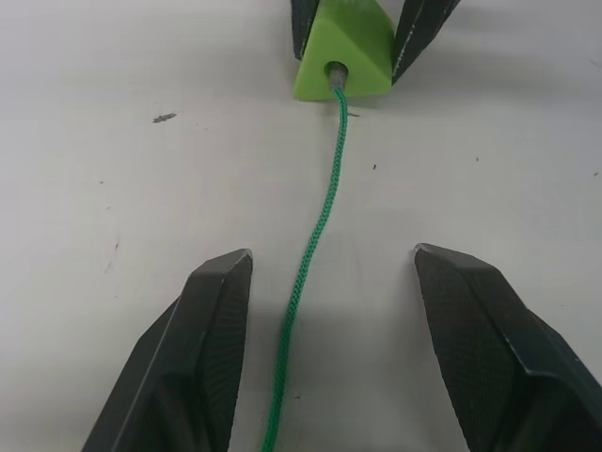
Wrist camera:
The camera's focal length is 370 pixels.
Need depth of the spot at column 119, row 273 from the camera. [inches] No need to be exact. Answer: 4
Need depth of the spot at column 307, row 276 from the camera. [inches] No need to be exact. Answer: 4
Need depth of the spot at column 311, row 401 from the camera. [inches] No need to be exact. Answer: 3
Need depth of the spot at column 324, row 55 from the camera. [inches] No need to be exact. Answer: 4
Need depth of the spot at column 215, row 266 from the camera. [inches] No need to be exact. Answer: 3
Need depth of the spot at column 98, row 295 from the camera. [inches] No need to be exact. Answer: 4
